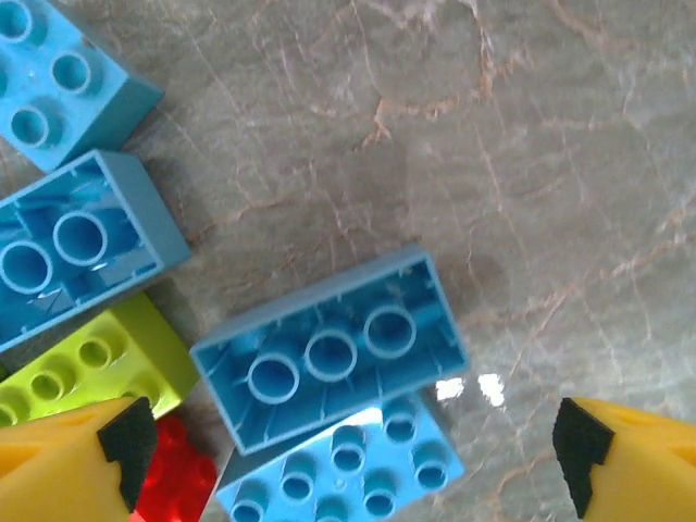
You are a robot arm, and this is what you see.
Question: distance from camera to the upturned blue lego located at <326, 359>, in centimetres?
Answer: 11.0 cm

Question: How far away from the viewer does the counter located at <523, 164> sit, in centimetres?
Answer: 12.0 cm

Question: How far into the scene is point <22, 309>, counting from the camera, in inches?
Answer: 4.4 in

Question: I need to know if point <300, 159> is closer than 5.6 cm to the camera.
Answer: no

